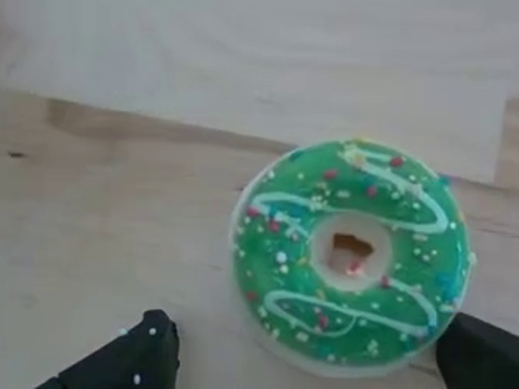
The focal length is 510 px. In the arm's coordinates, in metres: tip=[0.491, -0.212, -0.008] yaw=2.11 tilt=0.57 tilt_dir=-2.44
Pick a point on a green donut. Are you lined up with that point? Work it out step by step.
Green donut: pixel (349, 321)
Spot straight below the gripper: (311, 330)
Error right in the image ≈ 0.008 m
Error up in the image ≈ 0.001 m
Image right, in the arm's axes = (cos(yaw), sin(yaw)) = (cos(2.11), sin(2.11)) = (-0.513, 0.858)
Image up, in the arm's axes = (-sin(yaw), cos(yaw)) = (-0.858, -0.513)
Move = error right × image right + error up × image up = 0.008 × (-0.513, 0.858) + 0.001 × (-0.858, -0.513) = (-0.005, 0.006) m
Target = tip + move = (0.491, -0.212) + (-0.005, 0.006) = (0.486, -0.206) m
Length of the move = √((-0.005)² + 0.006²) = 0.008 m
Lined up (within 0.02 m)? 0.008 < 0.02, so yes
